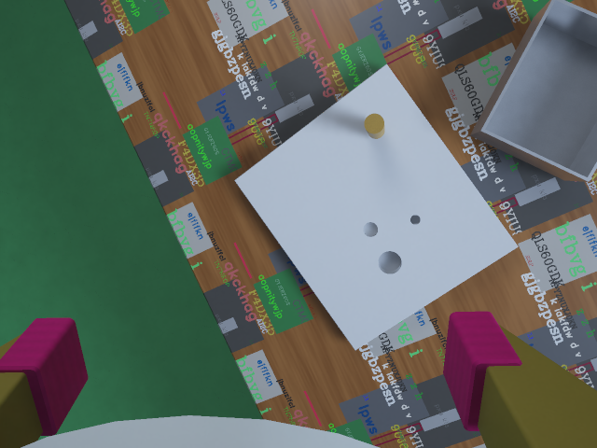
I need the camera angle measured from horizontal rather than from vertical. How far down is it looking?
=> 78°
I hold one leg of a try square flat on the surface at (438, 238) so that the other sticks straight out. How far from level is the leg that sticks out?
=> 90°
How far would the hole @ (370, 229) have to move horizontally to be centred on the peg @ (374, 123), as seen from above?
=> 8.4 centimeters
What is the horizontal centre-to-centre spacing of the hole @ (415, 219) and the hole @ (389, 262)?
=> 4.2 centimeters
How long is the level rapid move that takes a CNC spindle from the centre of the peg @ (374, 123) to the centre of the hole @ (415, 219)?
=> 8.2 centimeters
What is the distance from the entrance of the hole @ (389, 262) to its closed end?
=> 1.3 centimeters
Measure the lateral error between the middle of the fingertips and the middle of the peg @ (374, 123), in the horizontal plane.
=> 7.3 centimeters
